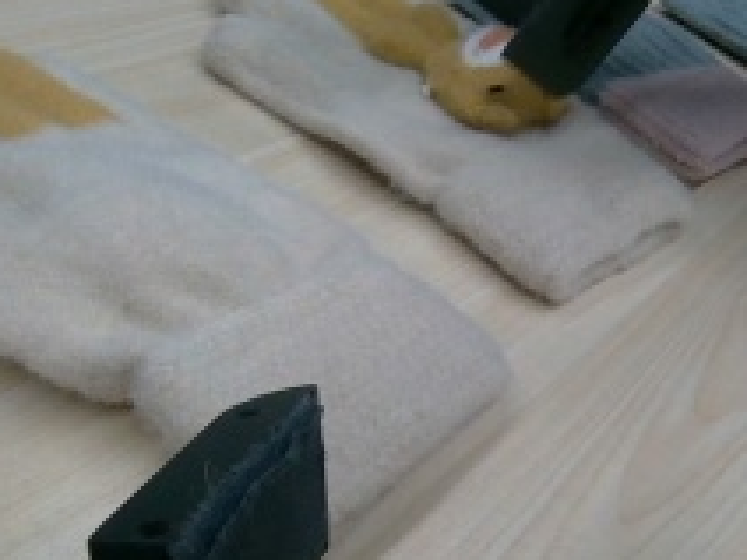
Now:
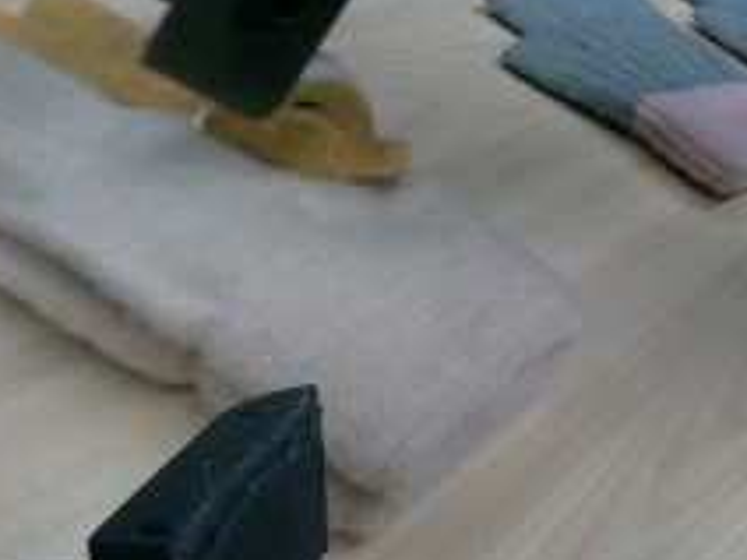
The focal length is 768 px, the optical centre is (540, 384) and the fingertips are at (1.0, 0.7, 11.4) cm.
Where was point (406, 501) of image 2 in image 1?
[362, 514]
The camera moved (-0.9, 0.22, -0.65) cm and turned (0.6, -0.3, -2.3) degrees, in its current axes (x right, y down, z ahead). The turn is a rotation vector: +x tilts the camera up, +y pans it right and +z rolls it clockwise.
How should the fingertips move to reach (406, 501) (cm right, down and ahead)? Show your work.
In image 1: (362, 514)
Lens distortion: small
Corrected for the turn = (362, 514) rotated by (-0.6, 0.3, 2.3) degrees = (361, 515)
Shift in x = 361 − 406 = -45 px
Pixels from centre = 361 − 540 = -179 px
Depth = (focal length × move right − pixels from centre × move ahead) ÷ shift = (768 × (-0.9) − (-179) × (-0.65)) ÷ (-45) = (-691.2 − 116.35) ÷ (-45) = -807.55 ÷ (-45) = 17.9 cm
Right of the camera = (x − centre x) × depth ÷ focal length = (406 − 540) × 17.9 ÷ 768 = -3.1 cm
Down from the camera = (y − centre y) × depth ÷ focal length = (501 − 384) × 17.9 ÷ 768 = 2.7 cm
Offset = (right, down, depth) − fingertips = (-3.1, 2.7, 17.9) − (1.0, 0.7, 11.4) = (-4.1, 2.0, 6.5) cm
Between the fingers? no
